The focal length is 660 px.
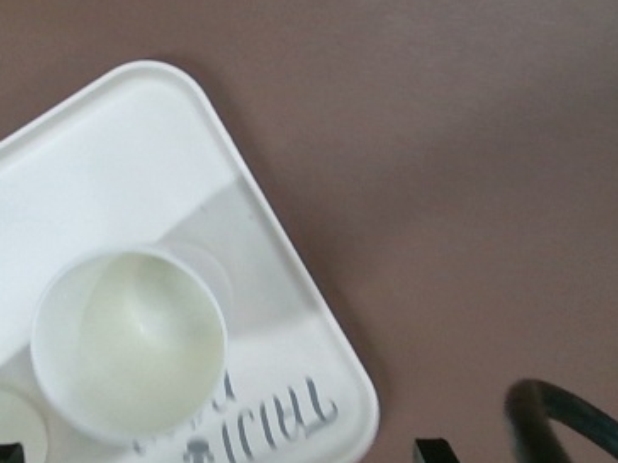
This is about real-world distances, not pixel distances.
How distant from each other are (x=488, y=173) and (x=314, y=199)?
0.270 ft

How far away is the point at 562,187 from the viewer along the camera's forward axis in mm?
314

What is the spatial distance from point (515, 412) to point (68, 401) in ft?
0.622

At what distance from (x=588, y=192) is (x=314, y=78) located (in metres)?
0.138

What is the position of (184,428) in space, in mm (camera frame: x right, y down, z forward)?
(-64, 101, 335)

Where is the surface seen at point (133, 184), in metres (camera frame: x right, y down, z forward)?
(-0.087, -0.024, 0.319)

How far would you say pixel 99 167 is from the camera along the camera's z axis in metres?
0.318

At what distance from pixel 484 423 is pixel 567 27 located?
191 mm

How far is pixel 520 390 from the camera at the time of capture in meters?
0.144

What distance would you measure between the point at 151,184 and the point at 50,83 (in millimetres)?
72

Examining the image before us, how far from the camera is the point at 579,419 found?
16.3 centimetres

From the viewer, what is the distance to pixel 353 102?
12.33 inches

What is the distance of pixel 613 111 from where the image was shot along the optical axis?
12.16 inches

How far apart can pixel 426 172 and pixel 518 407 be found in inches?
7.70

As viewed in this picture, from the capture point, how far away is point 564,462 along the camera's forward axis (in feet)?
0.348

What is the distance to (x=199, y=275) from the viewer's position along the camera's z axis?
322 mm

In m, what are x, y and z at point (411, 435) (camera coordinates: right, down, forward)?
(0.050, 0.101, 0.332)

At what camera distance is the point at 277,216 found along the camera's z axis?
32.2 centimetres
